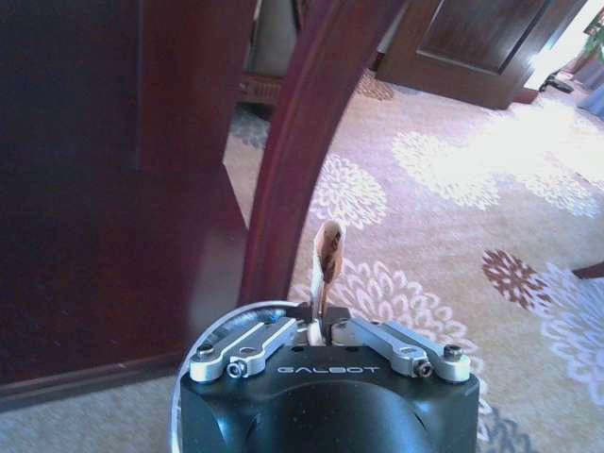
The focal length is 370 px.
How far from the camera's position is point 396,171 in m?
1.233

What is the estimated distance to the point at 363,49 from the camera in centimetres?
35.3

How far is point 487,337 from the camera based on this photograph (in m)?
0.843

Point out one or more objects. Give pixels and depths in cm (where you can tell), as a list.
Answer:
- small tan wrapper (329, 247)
- curved table leg (302, 142): 41.7 cm

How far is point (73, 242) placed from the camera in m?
0.620

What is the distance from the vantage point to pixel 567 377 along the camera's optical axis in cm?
83.6

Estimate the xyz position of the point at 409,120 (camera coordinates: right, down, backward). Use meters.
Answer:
(0.470, -0.460, -1.557)

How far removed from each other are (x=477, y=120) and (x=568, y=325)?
1196mm

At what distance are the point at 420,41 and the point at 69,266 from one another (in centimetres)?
172.9

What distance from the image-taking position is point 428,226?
3.516 feet

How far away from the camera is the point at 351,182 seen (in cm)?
110.3

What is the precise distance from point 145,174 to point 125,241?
18.1 cm

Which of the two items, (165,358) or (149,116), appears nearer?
(165,358)

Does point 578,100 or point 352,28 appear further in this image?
point 578,100

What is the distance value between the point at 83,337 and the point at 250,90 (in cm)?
83.0

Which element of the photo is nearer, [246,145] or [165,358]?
[165,358]

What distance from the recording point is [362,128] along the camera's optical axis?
4.491 feet

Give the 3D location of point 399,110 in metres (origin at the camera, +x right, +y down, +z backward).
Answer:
(0.442, -0.514, -1.602)
